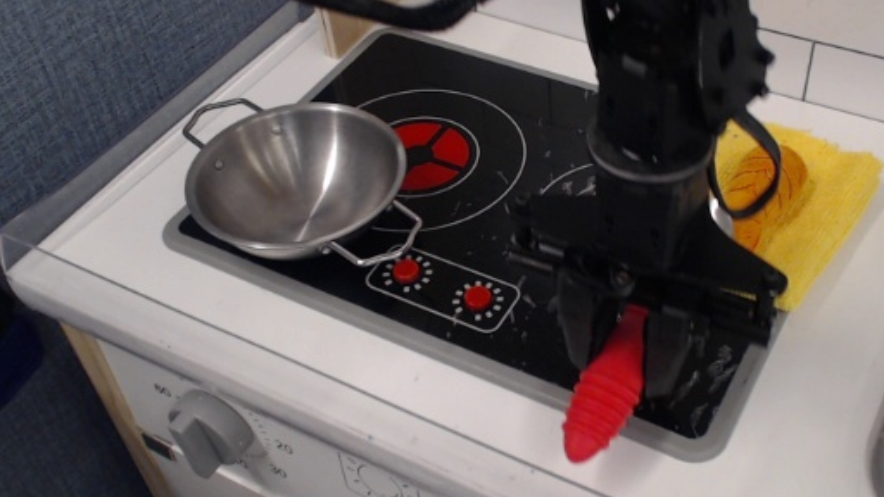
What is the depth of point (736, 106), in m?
0.322
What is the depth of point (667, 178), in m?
0.321
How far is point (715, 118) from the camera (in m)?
0.313
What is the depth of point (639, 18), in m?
0.321
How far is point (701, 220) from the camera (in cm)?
37.2
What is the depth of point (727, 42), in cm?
30.2
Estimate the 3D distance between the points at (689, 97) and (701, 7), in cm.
3.9
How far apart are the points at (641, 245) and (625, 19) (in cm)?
7.5
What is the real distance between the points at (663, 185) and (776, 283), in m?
0.057
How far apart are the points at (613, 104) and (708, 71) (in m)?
0.037
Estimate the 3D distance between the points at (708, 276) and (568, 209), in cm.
5.7
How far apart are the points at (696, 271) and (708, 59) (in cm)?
8.7
